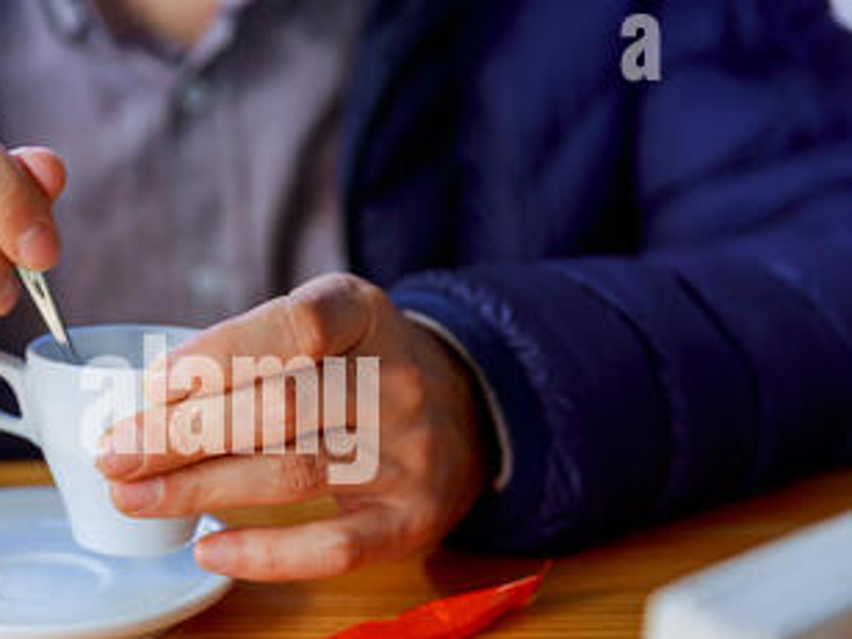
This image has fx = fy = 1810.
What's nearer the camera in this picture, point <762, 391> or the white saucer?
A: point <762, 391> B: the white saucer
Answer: B
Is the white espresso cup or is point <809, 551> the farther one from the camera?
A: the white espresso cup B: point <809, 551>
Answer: A
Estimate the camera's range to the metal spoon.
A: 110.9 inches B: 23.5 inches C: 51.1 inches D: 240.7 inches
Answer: B
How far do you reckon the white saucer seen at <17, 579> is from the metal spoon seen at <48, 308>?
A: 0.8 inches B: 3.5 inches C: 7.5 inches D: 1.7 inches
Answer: B
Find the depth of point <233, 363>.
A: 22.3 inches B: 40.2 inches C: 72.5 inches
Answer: A
